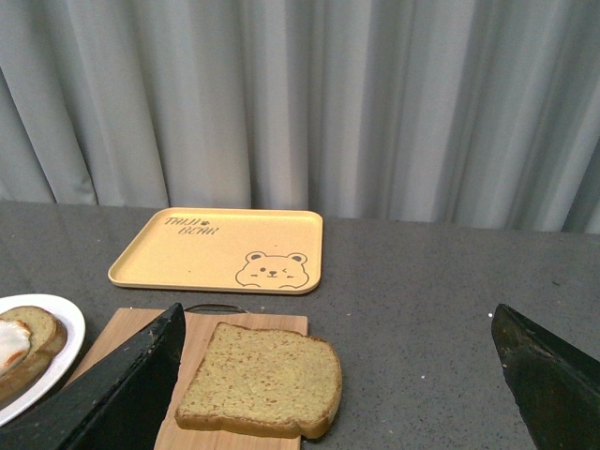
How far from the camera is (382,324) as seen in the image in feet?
1.541

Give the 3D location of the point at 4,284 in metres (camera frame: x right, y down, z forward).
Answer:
(-0.435, 0.081, 0.543)

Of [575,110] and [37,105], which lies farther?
[37,105]

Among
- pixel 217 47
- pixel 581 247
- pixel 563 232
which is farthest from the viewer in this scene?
pixel 563 232

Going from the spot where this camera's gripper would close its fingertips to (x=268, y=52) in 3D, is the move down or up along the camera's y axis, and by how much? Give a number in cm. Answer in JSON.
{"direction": "up", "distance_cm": 29.9}

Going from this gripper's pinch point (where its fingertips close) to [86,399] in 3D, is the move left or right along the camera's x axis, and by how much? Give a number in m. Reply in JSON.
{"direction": "left", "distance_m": 0.045}

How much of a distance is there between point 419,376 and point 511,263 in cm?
29.7

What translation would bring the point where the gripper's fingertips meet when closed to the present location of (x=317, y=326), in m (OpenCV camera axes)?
(0.013, 0.099, 0.368)

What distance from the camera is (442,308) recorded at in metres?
0.496

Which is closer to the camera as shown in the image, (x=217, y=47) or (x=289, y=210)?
(x=217, y=47)

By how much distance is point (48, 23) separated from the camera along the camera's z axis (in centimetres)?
59.7

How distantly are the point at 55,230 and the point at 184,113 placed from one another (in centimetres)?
31.8

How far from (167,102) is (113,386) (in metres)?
0.652

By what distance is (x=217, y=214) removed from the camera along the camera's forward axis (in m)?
0.714

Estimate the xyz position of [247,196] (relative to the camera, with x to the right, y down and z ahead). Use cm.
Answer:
(-10.4, -6.4, 72.6)

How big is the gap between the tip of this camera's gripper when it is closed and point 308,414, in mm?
272

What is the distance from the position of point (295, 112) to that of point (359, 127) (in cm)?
11.0

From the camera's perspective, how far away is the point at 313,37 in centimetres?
59.3

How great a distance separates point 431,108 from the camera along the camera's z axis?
61.3cm

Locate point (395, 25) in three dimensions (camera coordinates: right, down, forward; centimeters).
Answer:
(14.7, -31.8, 57.7)

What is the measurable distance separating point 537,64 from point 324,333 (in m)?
0.503

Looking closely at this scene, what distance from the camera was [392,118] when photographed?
65.6 centimetres

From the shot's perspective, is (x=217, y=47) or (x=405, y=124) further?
(x=405, y=124)

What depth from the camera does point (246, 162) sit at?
2.279 ft

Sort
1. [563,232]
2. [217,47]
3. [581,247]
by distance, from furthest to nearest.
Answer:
[563,232] → [581,247] → [217,47]

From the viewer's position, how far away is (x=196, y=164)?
2.233ft
